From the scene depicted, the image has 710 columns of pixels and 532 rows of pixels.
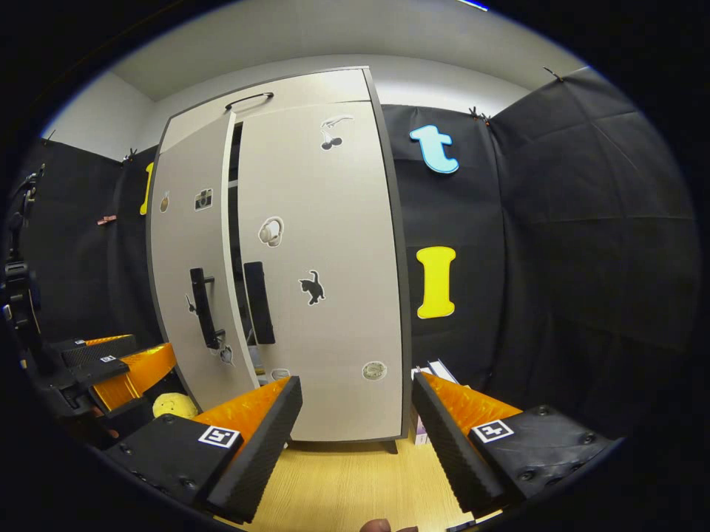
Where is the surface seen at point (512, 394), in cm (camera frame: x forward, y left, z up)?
(73.8, -71.5, -65.1)

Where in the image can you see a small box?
(433, 369)

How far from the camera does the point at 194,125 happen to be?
0.358 metres

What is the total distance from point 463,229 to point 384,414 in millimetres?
793

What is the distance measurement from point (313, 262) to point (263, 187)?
6.41 inches

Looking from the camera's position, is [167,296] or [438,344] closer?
[167,296]

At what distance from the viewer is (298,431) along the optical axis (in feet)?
1.243

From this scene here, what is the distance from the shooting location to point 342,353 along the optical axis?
1.217 ft

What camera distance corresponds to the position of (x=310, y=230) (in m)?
0.355

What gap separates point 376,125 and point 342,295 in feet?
1.148

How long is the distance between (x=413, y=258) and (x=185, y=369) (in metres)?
0.825

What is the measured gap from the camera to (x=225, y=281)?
293 mm

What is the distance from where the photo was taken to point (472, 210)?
0.865 meters

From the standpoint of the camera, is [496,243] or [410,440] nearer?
[410,440]

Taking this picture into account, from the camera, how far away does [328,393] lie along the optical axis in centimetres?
37.5

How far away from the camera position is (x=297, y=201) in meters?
0.351

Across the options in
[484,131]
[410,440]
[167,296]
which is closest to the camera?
[167,296]

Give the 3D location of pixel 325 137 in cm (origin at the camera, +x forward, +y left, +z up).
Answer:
(35.2, 5.0, 25.4)
